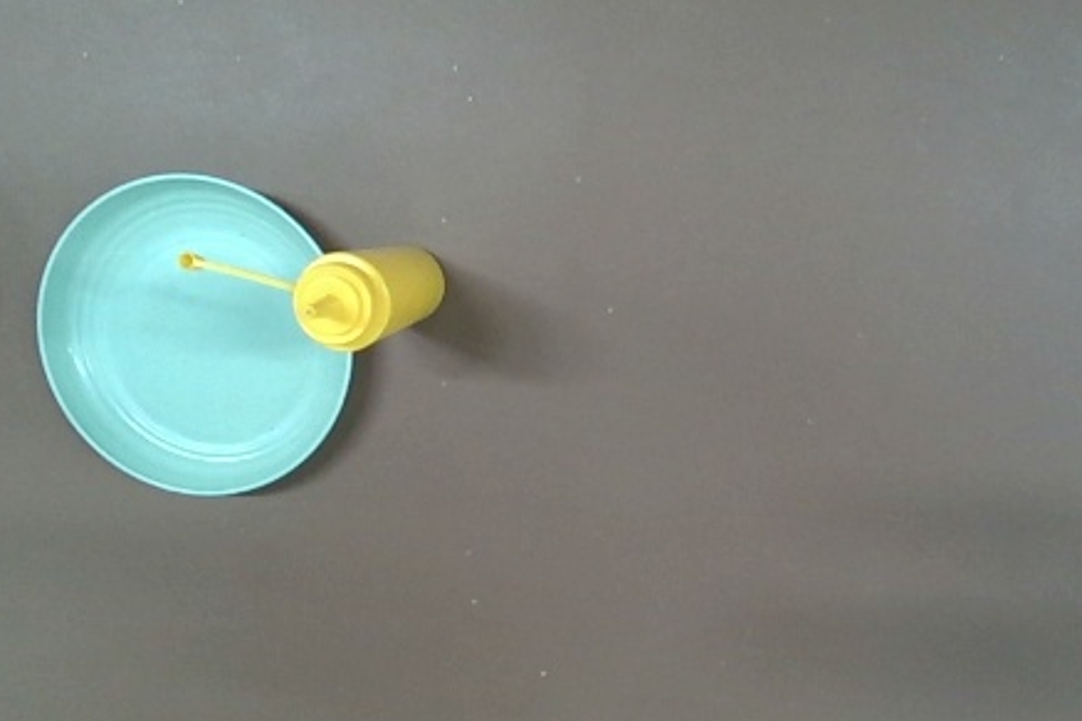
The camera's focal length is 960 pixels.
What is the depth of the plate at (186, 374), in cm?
58.3
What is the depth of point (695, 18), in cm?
55.2
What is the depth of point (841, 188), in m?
0.565
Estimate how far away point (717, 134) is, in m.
0.564
